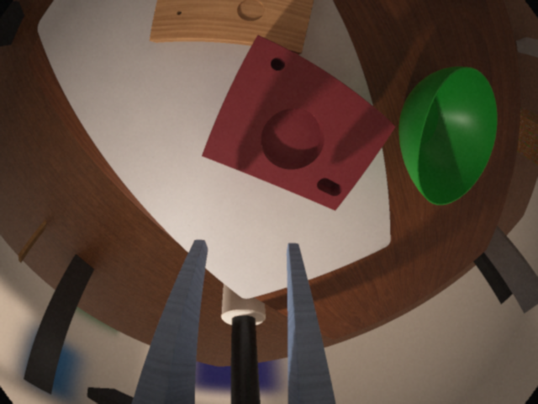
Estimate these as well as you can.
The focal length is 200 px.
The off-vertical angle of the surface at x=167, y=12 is 90°.
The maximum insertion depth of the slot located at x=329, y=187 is 1.2 cm.
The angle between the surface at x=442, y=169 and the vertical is 30°.
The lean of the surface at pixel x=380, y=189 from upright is 90°.
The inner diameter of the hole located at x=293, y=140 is 3.6 cm.
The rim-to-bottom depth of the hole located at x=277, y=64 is 1.1 cm.
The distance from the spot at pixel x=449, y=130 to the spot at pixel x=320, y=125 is 19.7 cm.
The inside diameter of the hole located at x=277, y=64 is 0.7 cm.
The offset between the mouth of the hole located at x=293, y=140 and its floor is 0.9 cm.
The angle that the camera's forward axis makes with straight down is 35°.
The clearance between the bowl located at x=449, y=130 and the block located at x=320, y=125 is 2.8 cm.
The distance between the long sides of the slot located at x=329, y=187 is 0.9 cm.
